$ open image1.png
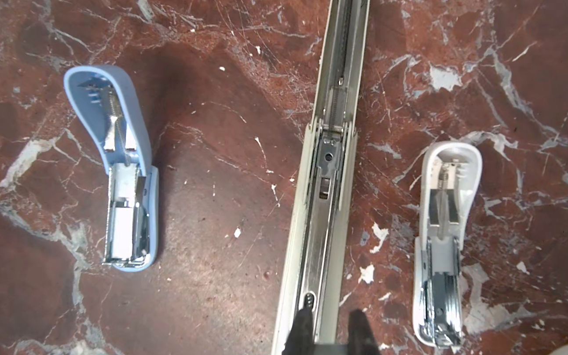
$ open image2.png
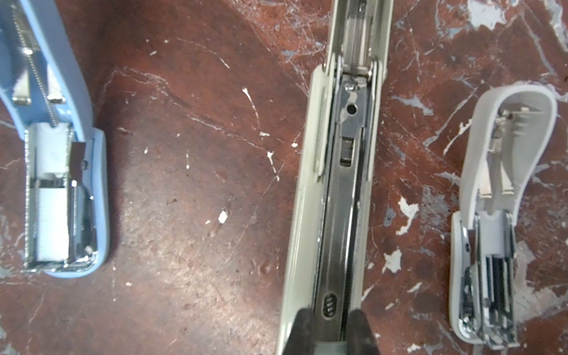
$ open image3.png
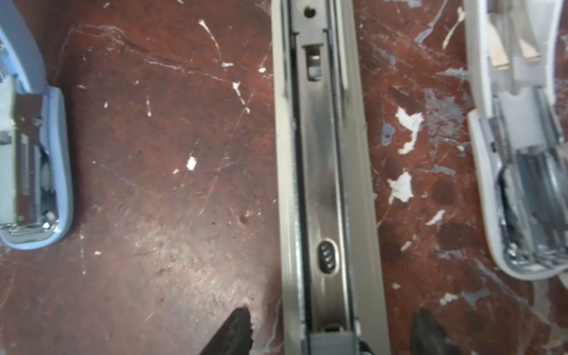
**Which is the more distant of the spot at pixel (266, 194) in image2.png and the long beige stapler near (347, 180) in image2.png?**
The spot at pixel (266, 194) in image2.png.

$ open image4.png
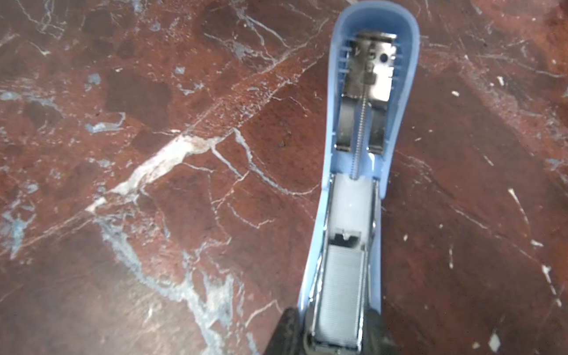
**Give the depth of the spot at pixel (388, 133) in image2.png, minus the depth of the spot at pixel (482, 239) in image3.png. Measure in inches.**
1.4 in.

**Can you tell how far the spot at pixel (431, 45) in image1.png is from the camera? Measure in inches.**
6.9 in.

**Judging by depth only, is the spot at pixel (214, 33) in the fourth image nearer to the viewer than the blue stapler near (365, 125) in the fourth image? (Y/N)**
N.

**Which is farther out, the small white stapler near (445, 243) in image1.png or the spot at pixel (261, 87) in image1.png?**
The spot at pixel (261, 87) in image1.png.

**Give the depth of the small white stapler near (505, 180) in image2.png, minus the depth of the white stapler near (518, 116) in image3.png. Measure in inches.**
1.1 in.

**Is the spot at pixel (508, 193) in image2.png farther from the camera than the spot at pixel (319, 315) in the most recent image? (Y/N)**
Y.

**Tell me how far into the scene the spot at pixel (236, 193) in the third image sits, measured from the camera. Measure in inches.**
4.8 in.

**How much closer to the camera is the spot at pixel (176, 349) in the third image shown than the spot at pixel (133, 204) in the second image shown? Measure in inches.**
0.9 in.

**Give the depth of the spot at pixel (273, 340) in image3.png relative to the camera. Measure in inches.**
4.6 in.

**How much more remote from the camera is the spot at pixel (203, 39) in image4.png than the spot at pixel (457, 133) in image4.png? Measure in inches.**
1.1 in.

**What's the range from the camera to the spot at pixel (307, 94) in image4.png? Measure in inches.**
5.4 in.

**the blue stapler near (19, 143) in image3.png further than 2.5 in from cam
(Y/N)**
Y.

